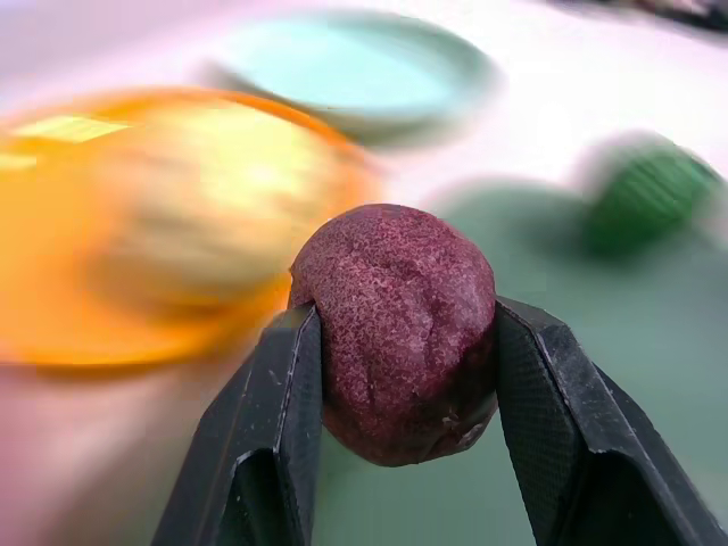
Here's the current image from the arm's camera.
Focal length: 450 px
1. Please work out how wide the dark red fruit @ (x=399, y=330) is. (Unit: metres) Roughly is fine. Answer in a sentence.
The real width of the dark red fruit @ (x=399, y=330) is roughly 0.04 metres.
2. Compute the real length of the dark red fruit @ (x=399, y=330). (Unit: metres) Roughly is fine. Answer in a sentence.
The overall length of the dark red fruit @ (x=399, y=330) works out to 0.06 metres.
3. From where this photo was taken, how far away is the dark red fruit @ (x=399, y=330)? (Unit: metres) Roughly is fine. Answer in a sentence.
The camera sees the dark red fruit @ (x=399, y=330) at a depth of 0.09 metres.
